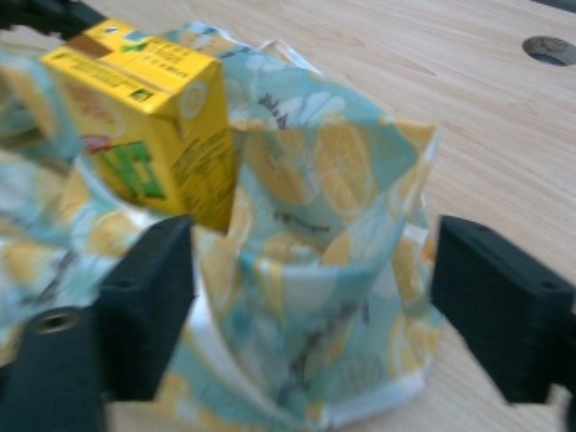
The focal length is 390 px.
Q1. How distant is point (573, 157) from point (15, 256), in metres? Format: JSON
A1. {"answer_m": 0.341}

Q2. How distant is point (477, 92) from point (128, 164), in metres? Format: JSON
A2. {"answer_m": 0.273}

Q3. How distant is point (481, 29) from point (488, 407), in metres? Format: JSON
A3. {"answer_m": 0.341}

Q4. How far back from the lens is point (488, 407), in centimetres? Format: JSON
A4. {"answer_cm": 17.3}

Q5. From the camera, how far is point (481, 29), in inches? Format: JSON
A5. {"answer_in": 14.6}

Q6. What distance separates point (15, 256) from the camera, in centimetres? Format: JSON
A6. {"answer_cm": 18.3}

